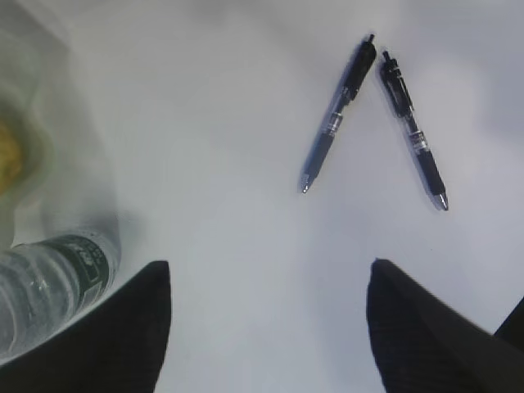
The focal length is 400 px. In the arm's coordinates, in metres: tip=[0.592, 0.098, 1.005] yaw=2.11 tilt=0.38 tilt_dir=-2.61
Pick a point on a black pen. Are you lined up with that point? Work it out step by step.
Black pen: pixel (390, 73)
Spot straight below the gripper: (265, 224)
Gap right in the image ≈ 0.105 m
Gap up in the image ≈ 0.129 m
Image right, in the arm's axes = (cos(yaw), sin(yaw)) = (cos(2.11), sin(2.11)) = (-0.513, 0.858)
Image up, in the arm's axes = (-sin(yaw), cos(yaw)) = (-0.858, -0.513)
Move = gap right × image right + gap up × image up = 0.105 × (-0.513, 0.858) + 0.129 × (-0.858, -0.513) = (-0.165, 0.024) m
Goal = tip + move = (0.592, 0.098) + (-0.165, 0.024) = (0.427, 0.122) m
Distance to move = √((-0.165)² + 0.024²) = 0.167 m
Lined up (within 0.02 m)? 0.167 ≥ 0.02, so no
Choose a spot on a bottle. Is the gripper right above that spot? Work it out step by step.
Bottle: pixel (53, 277)
Spot straight below the gripper: (265, 224)
Gap right in the image ≈ -0.125 m
Gap up in the image ≈ -0.023 m
Image right, in the arm's axes = (cos(yaw), sin(yaw)) = (cos(2.11), sin(2.11)) = (-0.513, 0.858)
Image up, in the arm's axes = (-sin(yaw), cos(yaw)) = (-0.858, -0.513)
Move = gap right × image right + gap up × image up = -0.125 × (-0.513, 0.858) + (-0.023) × (-0.858, -0.513) = (0.084, -0.095) m
Goal = tip + move = (0.592, 0.098) + (0.084, -0.095) = (0.676, 0.003) m
Distance to move = √(0.084² + (-0.095)²) = 0.127 m
Lined up (within 0.02 m)? 0.127 ≥ 0.02, so no
